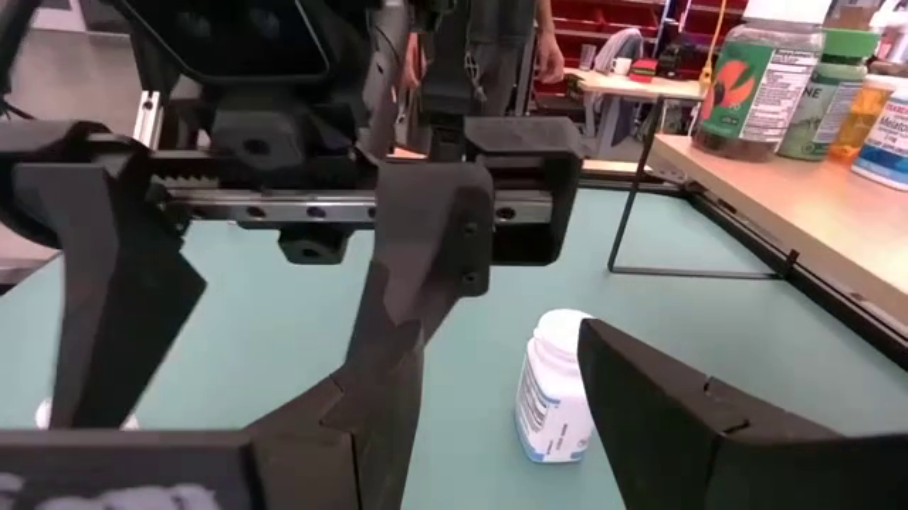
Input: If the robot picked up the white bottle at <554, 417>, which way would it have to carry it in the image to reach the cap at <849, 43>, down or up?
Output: up
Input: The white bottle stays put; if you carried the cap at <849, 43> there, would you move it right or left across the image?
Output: left
